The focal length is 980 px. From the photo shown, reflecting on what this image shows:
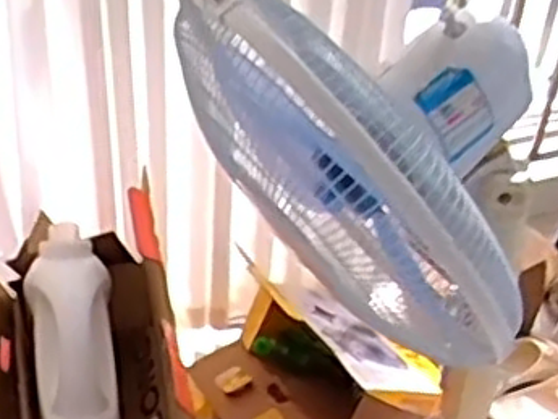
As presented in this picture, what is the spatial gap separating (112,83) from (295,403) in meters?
0.573

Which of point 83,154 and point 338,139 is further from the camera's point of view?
point 83,154

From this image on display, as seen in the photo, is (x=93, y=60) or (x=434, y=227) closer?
(x=434, y=227)

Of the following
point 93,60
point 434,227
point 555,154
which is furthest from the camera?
point 555,154

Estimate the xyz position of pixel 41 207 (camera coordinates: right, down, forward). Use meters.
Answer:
(-0.364, 0.000, 1.541)

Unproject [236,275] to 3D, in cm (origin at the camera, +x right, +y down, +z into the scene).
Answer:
(-8.1, 12.9, 189.9)

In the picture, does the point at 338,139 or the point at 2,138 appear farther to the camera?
the point at 2,138

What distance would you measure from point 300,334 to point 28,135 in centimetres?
52.7

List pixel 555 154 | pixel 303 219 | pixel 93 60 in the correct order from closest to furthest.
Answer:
pixel 303 219
pixel 93 60
pixel 555 154

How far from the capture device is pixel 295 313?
150.9cm

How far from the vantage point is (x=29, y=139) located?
4.847ft

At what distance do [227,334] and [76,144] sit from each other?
51.5 centimetres

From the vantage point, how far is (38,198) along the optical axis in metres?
1.532

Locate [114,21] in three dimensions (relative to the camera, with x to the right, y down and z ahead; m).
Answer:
(-0.222, -0.251, 1.381)

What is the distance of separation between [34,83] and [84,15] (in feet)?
0.420

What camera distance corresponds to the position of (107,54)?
4.641 feet

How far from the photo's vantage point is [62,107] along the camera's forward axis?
1.446 metres

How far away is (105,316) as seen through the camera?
111.3cm

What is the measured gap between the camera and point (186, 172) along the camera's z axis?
1621 millimetres

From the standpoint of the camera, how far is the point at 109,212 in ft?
5.121

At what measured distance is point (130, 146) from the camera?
1.512 meters

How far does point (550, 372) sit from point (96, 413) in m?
1.008

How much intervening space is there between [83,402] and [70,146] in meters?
0.553
